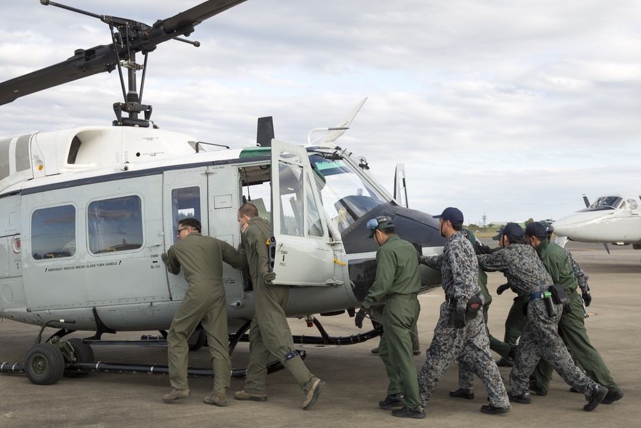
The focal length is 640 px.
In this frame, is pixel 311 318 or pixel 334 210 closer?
pixel 334 210

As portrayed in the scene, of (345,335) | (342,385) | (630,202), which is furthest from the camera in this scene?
(630,202)

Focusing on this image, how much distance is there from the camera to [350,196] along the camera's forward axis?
6848 mm

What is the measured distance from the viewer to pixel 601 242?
23031 mm

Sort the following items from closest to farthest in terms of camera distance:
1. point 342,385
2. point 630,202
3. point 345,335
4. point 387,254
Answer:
point 387,254
point 342,385
point 345,335
point 630,202

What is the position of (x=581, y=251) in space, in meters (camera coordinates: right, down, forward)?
(15.56, 2.21, 38.06)

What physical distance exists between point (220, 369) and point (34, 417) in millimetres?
1691

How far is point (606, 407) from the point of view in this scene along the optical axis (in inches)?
233

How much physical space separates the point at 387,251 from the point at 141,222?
280 centimetres

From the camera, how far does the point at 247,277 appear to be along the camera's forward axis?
6656 millimetres

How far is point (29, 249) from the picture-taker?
756 cm

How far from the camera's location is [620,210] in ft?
73.3

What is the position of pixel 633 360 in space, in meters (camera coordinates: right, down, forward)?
(3.94, 1.84, 8.05)

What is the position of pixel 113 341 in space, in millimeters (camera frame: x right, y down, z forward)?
(-2279, 1402, 7023)

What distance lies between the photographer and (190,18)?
23.0ft

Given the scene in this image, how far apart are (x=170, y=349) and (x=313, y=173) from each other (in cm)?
229

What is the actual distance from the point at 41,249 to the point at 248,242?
9.52 ft

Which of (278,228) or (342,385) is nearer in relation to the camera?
(278,228)

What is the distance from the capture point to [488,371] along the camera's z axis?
5.66 metres

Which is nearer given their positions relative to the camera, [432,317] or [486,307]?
[486,307]

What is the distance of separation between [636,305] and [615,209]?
9747 mm

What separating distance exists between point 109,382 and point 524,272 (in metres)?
4.74

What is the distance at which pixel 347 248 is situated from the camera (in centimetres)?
647
